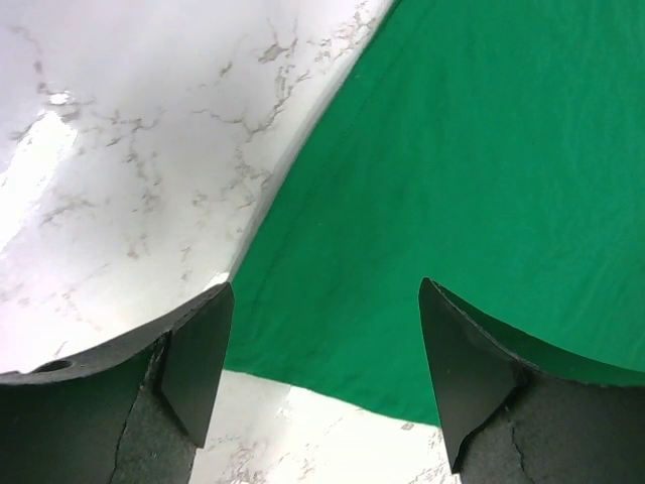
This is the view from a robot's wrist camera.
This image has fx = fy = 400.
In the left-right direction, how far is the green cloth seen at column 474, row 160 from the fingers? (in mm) Right by 88 mm
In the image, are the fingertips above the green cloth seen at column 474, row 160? No
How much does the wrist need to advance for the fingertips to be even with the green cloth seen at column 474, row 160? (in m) About 0.104 m
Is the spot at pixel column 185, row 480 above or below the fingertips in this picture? Below
